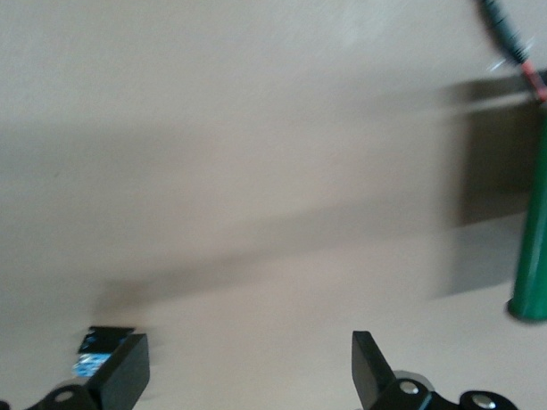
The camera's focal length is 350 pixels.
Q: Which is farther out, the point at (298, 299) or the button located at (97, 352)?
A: Farther: the point at (298, 299)
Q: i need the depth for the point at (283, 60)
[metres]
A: It's 0.216 metres away.
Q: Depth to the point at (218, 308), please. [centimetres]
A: The depth is 27.2 centimetres.
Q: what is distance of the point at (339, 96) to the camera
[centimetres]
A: 23.1 centimetres.
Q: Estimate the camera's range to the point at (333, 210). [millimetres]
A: It's roughly 261 millimetres from the lens.
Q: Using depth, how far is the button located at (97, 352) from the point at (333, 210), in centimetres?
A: I'd say 19.5 centimetres.
